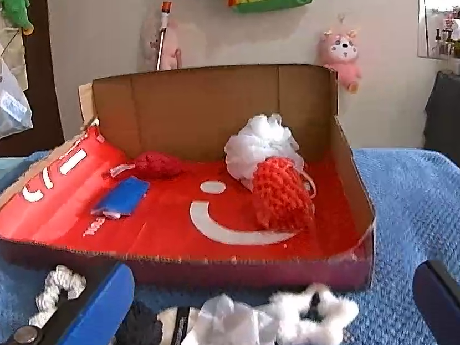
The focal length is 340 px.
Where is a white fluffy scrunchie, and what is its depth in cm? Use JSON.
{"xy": [297, 332], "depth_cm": 20.4}
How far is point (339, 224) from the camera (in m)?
0.314
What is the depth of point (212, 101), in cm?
45.2
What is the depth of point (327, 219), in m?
0.336
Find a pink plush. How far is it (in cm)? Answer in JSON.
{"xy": [337, 52], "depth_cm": 122.2}
